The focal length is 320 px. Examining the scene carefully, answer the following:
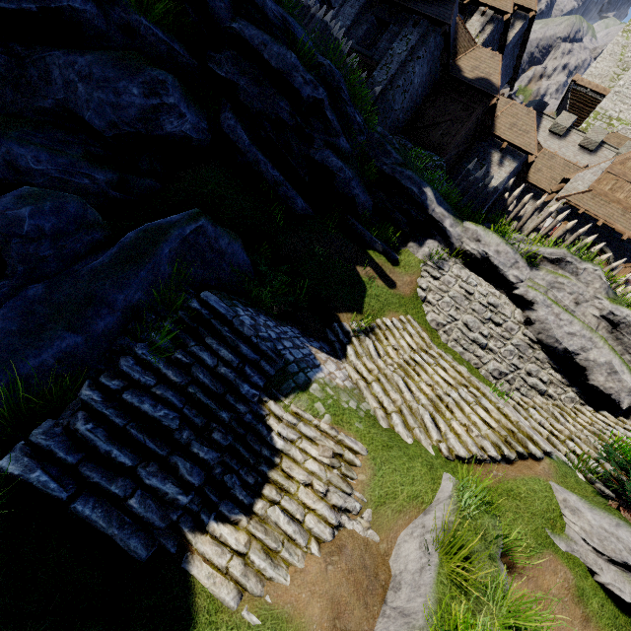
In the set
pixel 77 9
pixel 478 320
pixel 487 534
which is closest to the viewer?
pixel 487 534

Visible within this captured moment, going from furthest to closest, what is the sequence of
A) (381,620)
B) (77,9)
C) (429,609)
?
(77,9)
(381,620)
(429,609)

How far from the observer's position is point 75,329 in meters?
5.00

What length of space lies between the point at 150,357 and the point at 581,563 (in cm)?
808

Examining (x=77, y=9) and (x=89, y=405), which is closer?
(x=89, y=405)

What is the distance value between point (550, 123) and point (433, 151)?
2277 cm

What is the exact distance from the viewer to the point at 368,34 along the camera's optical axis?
1641 centimetres

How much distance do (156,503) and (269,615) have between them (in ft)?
6.89

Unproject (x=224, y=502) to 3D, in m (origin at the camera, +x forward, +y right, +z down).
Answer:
(4.85, -1.40, 2.87)

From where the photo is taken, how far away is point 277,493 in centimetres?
513

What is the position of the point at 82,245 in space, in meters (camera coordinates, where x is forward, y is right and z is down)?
(5.66, -4.18, -1.25)

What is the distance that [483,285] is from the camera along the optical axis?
1162cm

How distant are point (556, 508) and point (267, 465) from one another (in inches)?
216

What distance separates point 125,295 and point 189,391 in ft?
6.83

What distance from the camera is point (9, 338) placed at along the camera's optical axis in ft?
15.0

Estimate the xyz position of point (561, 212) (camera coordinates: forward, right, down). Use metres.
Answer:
(17.78, 13.86, -5.81)

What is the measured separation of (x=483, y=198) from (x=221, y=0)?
38.8ft

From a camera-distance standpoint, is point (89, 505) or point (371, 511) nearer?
point (89, 505)

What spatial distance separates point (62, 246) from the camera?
5.45 m

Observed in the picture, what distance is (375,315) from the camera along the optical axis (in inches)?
433

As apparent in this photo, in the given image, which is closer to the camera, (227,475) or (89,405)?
(89,405)

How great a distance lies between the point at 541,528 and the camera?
18.4 ft

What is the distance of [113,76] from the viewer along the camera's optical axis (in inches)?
279
